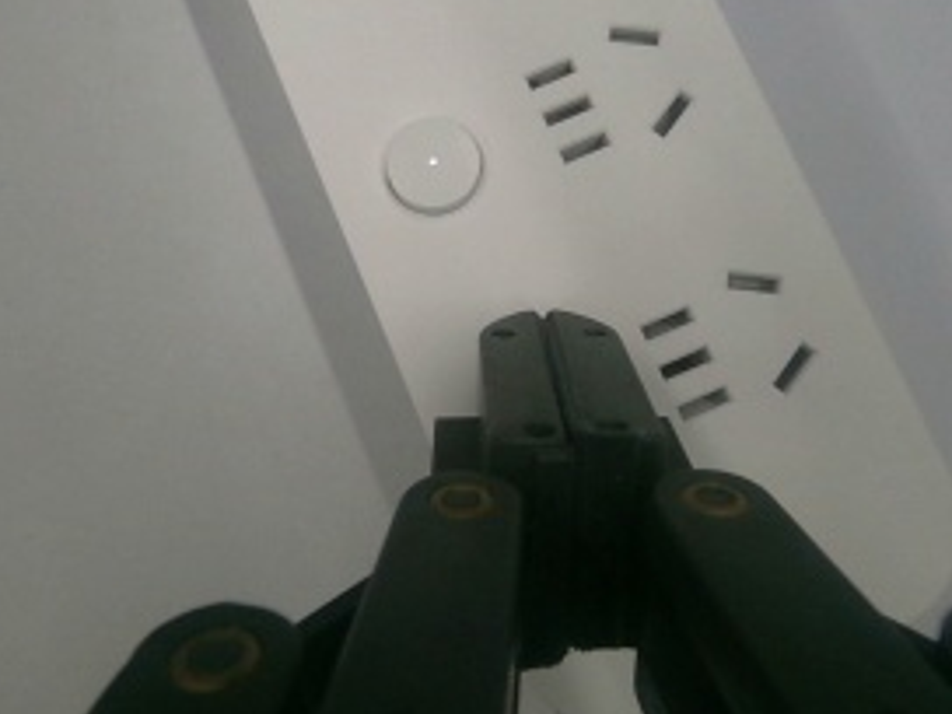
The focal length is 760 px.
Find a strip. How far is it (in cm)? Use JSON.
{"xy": [596, 134], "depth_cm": 11.6}
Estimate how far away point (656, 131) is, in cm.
11.6
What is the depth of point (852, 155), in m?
0.147
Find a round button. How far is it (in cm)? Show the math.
Location: (432, 162)
Edges: (386, 168), (481, 168)
Size in pixels = 481 - 386 = 95 px
Actual size ≈ 1.4 cm
Distance from the camera = focal length × actual size / size in pixels = 760 × 1.4 / 95 = 11.2 cm
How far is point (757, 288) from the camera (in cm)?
11.2
